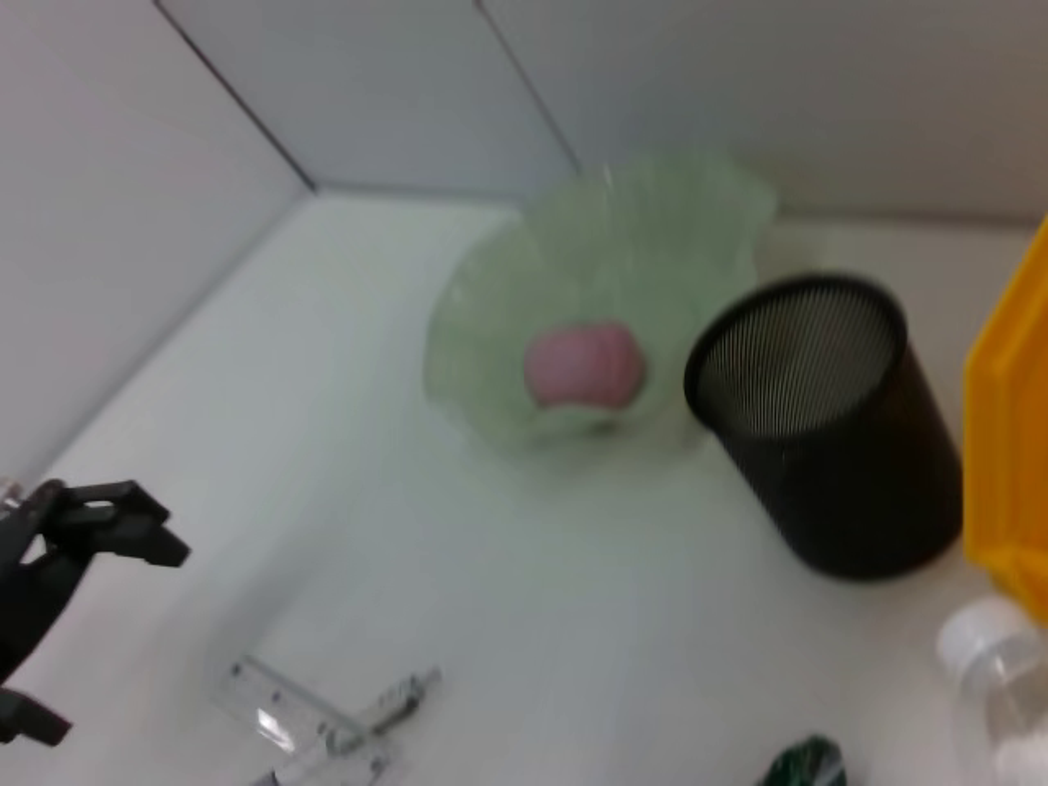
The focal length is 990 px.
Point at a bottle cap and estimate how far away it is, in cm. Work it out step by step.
Pixel: (991, 621)
Endpoints: (966, 605), (991, 648)
Span in the image = √((991 − 966)² + (648 − 605)²) = 50 px
True span ≈ 1.5 cm
Depth = focal length × true span ÷ span in the image = 990 × 1.5 ÷ 50 = 29.7 cm
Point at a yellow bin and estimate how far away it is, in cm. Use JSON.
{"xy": [1006, 372], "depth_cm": 29.9}
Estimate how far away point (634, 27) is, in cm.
53.1
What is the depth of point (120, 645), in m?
0.632
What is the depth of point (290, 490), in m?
0.651
